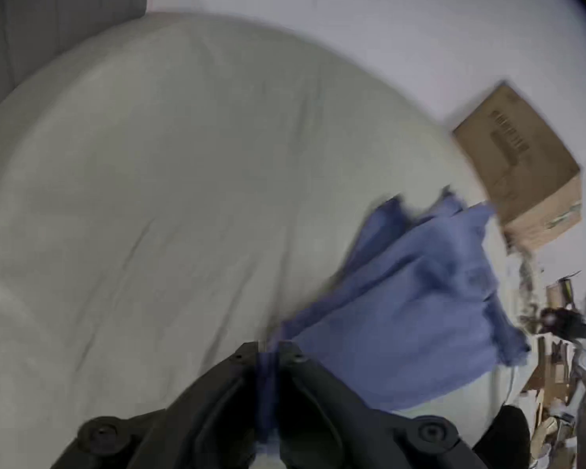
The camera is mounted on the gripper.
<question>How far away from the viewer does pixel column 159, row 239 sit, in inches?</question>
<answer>Roughly 5.5 inches from the viewpoint.</answer>
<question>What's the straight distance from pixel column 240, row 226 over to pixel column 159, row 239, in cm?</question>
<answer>The distance is about 6.3 centimeters.</answer>
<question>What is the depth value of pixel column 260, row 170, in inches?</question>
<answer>It's 8.2 inches away.</answer>
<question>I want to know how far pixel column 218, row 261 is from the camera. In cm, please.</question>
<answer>I'd estimate 15.3 centimeters.</answer>
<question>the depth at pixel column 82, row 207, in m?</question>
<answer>It's about 0.121 meters away.</answer>
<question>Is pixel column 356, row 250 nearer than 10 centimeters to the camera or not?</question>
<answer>no</answer>
